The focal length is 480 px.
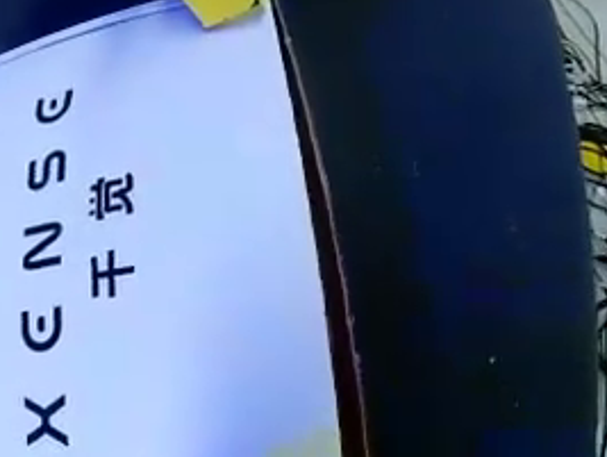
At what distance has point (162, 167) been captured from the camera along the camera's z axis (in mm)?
133

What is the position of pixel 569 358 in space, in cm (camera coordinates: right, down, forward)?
(9.7, 4.2, 14.9)

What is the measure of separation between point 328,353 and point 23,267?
0.09 meters

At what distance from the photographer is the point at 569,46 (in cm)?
113.1

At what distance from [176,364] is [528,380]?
0.12 meters

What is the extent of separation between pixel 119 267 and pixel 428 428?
4.29 inches

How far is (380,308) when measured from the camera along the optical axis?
0.519 feet

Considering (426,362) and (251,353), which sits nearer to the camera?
(251,353)

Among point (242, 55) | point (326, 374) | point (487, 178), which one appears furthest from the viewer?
point (487, 178)

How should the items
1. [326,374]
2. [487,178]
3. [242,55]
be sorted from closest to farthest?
1. [326,374]
2. [242,55]
3. [487,178]

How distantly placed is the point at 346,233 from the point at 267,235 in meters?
0.05

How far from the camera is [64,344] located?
11.9 centimetres

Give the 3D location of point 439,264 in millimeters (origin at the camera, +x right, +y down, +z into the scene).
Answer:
(48, 12, 162)

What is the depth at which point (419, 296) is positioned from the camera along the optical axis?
15.9 centimetres

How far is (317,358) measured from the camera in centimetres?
11.5

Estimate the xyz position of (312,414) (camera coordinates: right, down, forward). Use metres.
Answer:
(0.003, 0.045, 0.111)

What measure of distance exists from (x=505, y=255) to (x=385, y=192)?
0.05 m

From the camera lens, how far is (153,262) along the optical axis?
0.409 ft

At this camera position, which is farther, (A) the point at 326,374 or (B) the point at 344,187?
(B) the point at 344,187

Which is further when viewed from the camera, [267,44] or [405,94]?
[405,94]

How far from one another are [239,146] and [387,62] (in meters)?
0.09

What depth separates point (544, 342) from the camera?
5.96 inches

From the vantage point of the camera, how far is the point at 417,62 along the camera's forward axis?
0.19 metres
